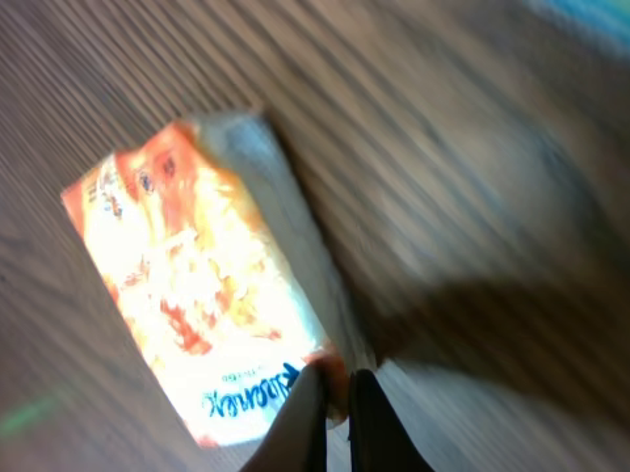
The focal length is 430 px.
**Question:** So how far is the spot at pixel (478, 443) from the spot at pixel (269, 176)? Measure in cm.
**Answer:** Best guess: 8.1 cm.

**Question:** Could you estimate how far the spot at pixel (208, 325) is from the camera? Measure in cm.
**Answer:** 9.9 cm, roughly.

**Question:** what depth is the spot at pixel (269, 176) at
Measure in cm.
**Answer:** 10.2 cm.

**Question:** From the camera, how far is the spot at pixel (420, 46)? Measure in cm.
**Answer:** Estimated at 8.5 cm.

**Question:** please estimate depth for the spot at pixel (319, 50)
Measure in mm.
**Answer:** About 98 mm from the camera.

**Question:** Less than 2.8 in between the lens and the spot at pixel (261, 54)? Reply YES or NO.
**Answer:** NO

